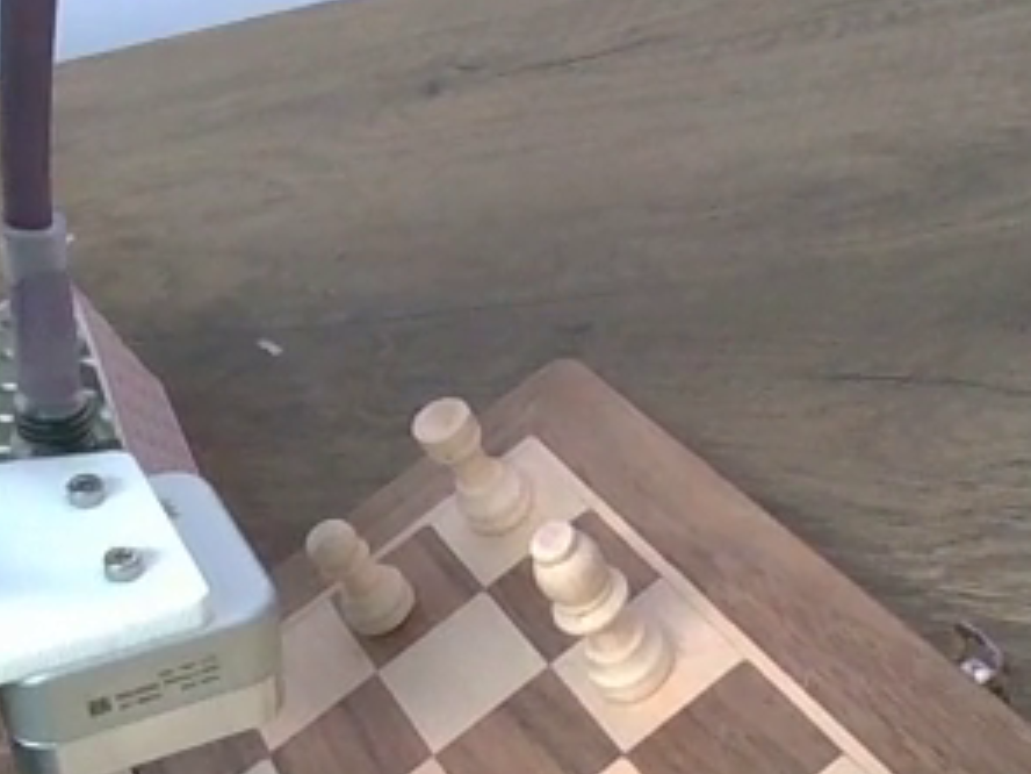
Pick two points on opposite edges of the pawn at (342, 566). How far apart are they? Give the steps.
Physical span ≈ 2.8 cm
Edges: (312, 535), (398, 622)
Span in the image = √((398 − 312)² + (622 − 535)²) = 122 px
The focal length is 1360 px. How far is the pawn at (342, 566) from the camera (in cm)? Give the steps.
Distance = focal length × physical span / span in the image = 1360 × 2.8 / 122 = 31.2 cm
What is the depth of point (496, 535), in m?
0.313
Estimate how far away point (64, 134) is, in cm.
67.2
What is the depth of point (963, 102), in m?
0.388
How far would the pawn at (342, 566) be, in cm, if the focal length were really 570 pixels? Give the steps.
Distance = focal length × physical span / span in the image = 570 × 2.8 / 122 = 13.1 cm
